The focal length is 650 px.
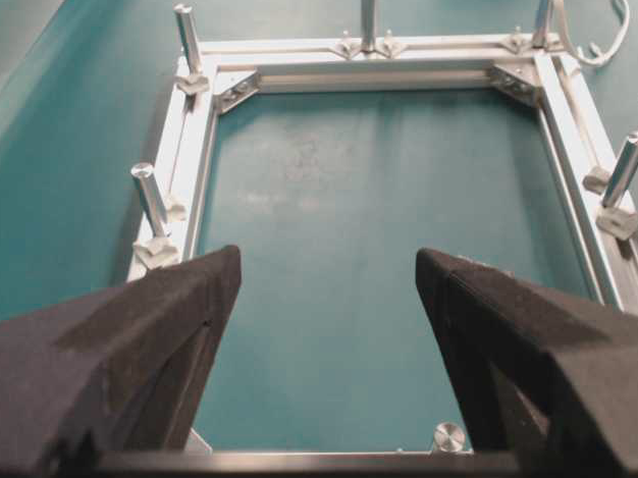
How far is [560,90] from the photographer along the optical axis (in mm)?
478

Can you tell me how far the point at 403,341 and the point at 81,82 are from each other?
35.6 cm

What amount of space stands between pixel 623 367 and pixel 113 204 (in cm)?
40.9

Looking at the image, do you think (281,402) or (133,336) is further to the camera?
(281,402)

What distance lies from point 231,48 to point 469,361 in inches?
17.22

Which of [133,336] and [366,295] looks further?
[366,295]

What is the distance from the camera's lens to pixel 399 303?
394mm

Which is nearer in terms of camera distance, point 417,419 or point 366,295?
point 417,419

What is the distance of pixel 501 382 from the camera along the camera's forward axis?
0.419 feet

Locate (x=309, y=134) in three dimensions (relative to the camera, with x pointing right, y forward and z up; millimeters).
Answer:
(-7, 495, 80)

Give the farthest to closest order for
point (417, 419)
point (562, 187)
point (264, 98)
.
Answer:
point (264, 98)
point (562, 187)
point (417, 419)

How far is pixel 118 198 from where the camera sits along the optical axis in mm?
454

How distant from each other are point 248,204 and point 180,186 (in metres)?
0.050

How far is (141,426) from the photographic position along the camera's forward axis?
12.5 cm

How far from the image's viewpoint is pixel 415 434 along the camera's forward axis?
13.42 inches

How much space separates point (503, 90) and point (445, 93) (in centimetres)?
4.5

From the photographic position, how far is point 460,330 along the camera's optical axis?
0.444 ft

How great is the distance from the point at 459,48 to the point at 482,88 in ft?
0.122

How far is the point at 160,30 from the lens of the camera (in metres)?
0.589

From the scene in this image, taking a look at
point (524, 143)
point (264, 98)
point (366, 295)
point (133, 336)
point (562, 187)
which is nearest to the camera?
point (133, 336)

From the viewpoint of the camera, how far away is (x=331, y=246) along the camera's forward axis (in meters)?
0.424

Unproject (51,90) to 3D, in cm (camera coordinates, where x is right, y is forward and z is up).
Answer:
(-22.4, 53.7, 12.5)

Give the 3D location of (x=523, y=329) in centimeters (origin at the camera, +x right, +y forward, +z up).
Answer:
(3.1, 9.9, -1.4)
